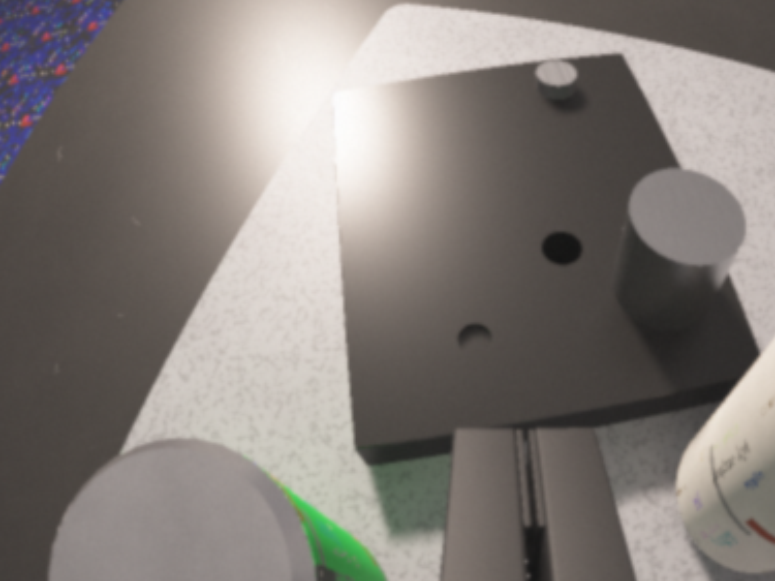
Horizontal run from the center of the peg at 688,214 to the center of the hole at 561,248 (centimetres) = 5
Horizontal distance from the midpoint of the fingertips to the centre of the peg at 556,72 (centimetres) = 23
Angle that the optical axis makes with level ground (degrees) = 57
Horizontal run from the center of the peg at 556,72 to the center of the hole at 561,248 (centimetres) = 10
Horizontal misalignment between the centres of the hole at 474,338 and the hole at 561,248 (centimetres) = 6
